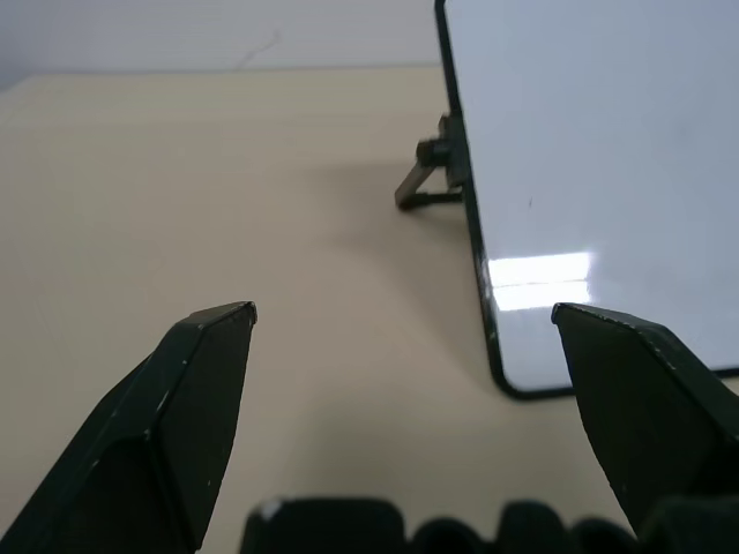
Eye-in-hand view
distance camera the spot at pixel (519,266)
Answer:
Roughly 19.9 centimeters from the viewpoint.
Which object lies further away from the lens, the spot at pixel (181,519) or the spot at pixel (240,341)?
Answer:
That's the spot at pixel (240,341).
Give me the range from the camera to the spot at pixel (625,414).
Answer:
It's about 7.5 centimeters away.
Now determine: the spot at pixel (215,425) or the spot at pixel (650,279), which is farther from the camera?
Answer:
The spot at pixel (650,279) is deeper.
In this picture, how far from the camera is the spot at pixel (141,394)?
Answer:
Around 6.3 centimeters.
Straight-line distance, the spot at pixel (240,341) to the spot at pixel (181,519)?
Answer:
About 3.6 centimeters apart.
